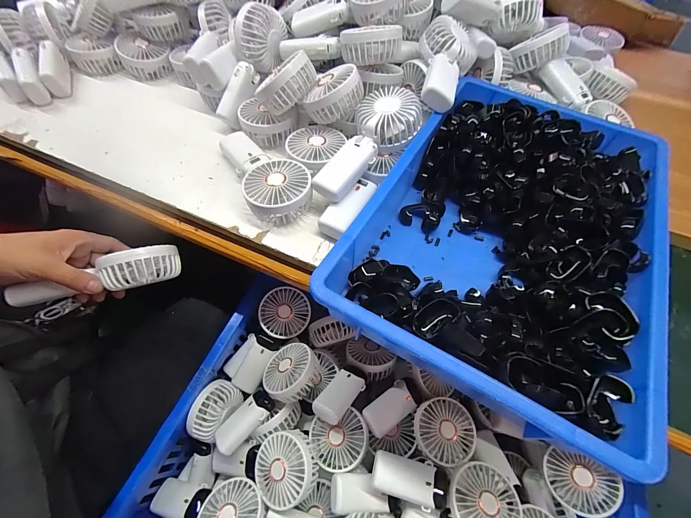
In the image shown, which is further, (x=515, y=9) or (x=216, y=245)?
(x=515, y=9)

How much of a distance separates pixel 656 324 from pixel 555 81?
0.443 metres

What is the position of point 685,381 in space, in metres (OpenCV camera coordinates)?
(0.374, 0.135, 0.332)

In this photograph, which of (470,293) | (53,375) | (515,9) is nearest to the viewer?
(470,293)

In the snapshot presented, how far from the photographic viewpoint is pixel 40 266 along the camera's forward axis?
1.082 ft

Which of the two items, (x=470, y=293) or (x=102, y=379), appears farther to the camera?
(x=102, y=379)

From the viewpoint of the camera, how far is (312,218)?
0.404 meters

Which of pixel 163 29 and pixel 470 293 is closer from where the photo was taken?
pixel 470 293

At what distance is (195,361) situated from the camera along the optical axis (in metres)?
0.472

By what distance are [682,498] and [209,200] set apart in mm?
1548

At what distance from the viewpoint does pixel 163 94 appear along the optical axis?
55.6cm

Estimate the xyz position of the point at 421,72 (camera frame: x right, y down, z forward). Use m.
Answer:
(0.118, -0.289, 0.468)

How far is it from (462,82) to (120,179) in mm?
517

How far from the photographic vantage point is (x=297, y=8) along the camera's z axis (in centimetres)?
50.5

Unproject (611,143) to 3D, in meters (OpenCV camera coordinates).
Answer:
(0.373, -0.162, 0.423)

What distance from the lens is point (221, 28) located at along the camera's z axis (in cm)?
50.3

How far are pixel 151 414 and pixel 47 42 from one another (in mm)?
654

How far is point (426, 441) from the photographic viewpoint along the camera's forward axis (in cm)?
42.7

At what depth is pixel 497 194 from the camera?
0.377m

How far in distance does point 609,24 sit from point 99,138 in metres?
1.086

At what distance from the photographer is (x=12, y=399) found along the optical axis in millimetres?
301

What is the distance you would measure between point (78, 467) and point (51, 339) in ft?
0.566

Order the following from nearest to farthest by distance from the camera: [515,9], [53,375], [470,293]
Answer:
1. [470,293]
2. [53,375]
3. [515,9]
